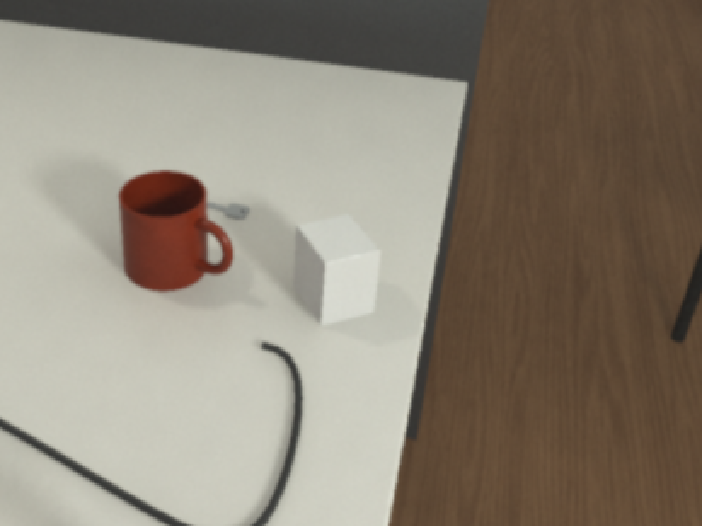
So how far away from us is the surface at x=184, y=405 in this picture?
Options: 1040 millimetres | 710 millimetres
710 millimetres
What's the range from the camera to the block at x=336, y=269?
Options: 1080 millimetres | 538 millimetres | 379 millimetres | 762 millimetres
762 millimetres
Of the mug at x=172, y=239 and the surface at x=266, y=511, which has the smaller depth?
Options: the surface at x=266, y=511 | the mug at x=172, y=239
the surface at x=266, y=511
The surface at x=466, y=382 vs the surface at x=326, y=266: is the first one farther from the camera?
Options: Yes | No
Yes
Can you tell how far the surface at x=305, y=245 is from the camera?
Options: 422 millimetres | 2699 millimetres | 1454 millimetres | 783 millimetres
783 millimetres
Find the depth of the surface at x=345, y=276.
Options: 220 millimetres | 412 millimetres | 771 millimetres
771 millimetres
